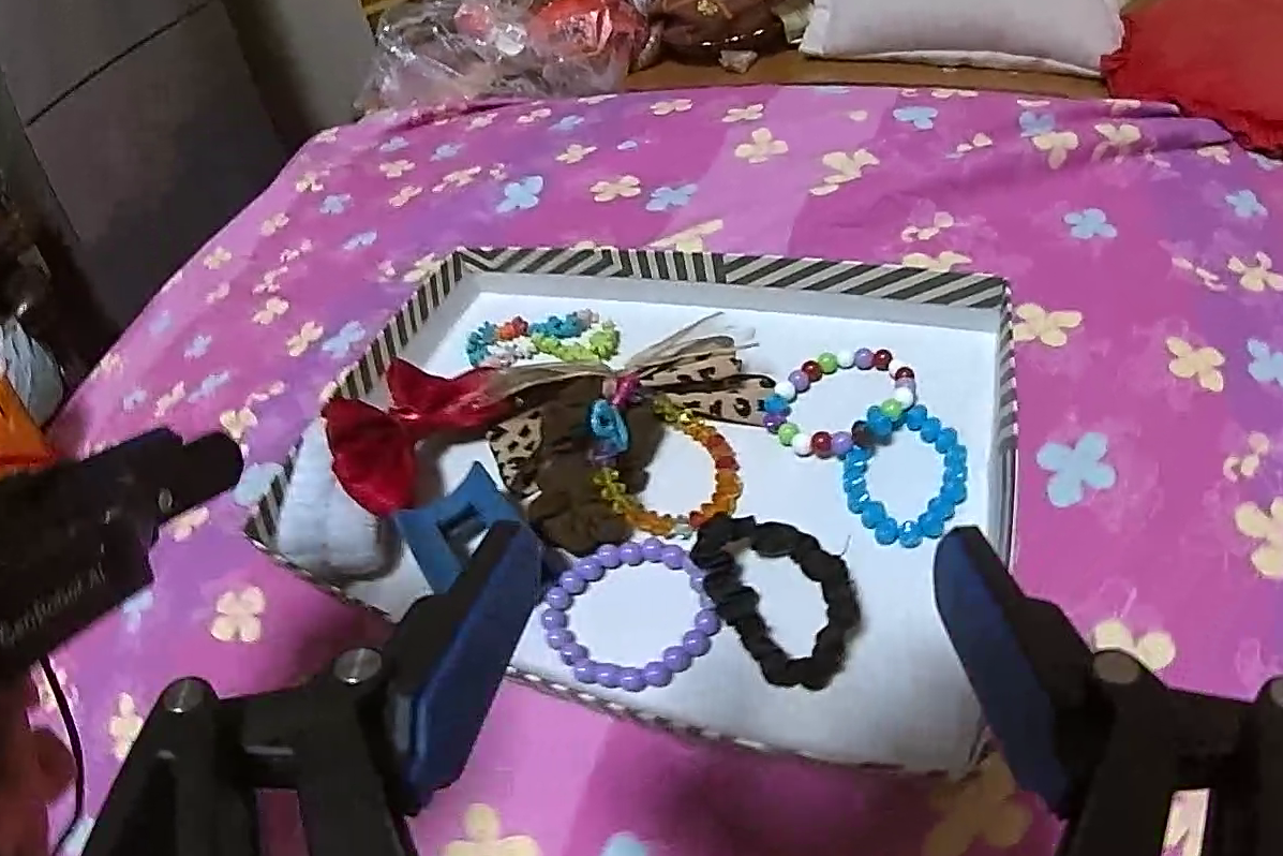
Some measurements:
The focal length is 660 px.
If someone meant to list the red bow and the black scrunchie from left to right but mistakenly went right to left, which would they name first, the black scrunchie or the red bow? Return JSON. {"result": "the black scrunchie"}
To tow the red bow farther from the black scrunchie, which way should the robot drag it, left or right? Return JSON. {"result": "left"}
